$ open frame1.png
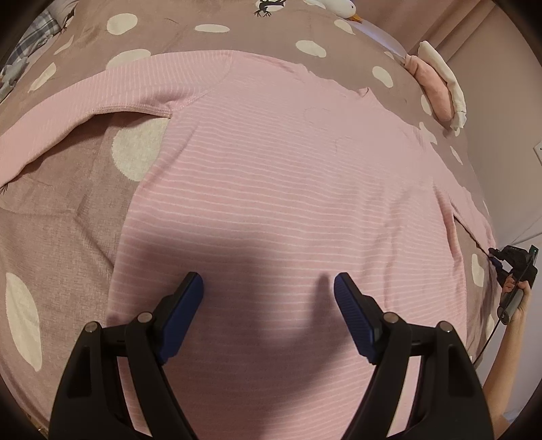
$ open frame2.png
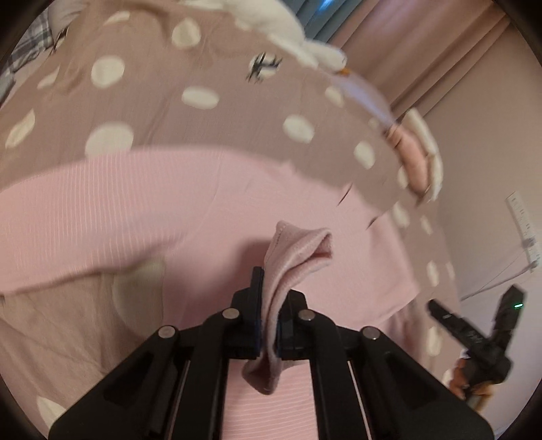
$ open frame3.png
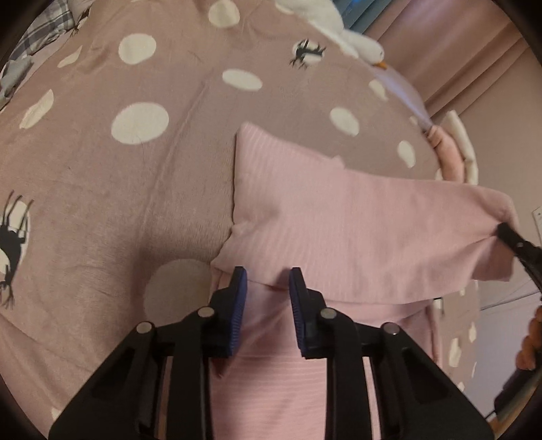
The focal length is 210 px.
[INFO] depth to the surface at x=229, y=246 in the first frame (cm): 12.1
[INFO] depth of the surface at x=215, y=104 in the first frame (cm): 16.2
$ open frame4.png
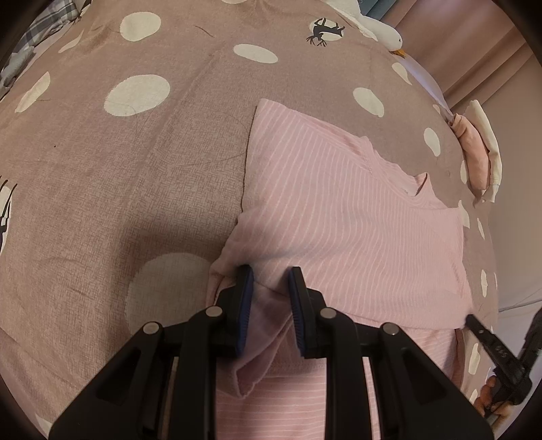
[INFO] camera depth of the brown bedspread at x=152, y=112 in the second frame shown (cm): 23.7
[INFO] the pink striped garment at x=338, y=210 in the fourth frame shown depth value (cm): 15.3
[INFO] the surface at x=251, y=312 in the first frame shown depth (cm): 10.9
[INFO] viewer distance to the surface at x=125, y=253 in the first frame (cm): 9.6
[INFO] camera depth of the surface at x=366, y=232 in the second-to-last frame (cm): 21.0
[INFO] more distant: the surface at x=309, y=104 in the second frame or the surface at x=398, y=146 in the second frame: surface at x=398, y=146 in the second frame
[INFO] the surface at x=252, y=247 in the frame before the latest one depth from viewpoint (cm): 16.1
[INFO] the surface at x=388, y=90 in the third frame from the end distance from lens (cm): 101.9
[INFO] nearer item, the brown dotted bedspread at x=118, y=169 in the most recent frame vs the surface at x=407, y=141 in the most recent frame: brown dotted bedspread at x=118, y=169 in the most recent frame
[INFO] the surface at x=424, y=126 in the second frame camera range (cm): 47.5
